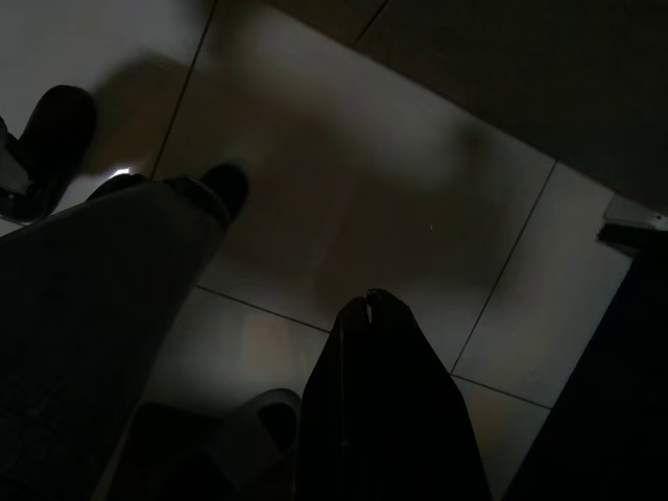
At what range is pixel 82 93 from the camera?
54.0cm

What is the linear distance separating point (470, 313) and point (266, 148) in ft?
1.360

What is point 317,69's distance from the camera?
568 millimetres

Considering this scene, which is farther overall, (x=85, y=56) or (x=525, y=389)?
(x=525, y=389)

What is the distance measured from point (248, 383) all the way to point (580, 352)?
0.578 m

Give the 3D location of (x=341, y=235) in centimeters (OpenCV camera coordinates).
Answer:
(1.1, -0.8, 62.6)

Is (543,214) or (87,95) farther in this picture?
(543,214)

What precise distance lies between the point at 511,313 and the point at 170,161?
58.2 cm

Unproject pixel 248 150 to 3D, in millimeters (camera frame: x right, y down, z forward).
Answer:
(-117, -123, 582)

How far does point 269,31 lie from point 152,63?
0.156 meters

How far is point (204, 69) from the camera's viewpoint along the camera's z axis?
1.809 feet

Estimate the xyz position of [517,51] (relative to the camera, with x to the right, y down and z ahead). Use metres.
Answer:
(0.166, -0.171, 0.383)

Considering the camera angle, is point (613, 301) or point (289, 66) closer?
point (289, 66)

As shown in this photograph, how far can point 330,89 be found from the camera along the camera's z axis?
22.66 inches

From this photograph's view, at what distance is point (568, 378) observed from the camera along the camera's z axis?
751 mm

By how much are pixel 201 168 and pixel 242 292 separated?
7.34 inches

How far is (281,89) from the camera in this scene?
0.568 meters

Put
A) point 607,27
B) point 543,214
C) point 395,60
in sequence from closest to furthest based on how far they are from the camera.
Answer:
point 607,27 < point 395,60 < point 543,214

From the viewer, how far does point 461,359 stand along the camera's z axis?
0.705 m

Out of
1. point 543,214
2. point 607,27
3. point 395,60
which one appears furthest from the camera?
point 543,214

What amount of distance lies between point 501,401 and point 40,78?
2.777 feet

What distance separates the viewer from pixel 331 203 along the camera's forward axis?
2.010ft

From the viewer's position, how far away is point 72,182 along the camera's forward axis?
1.833 feet
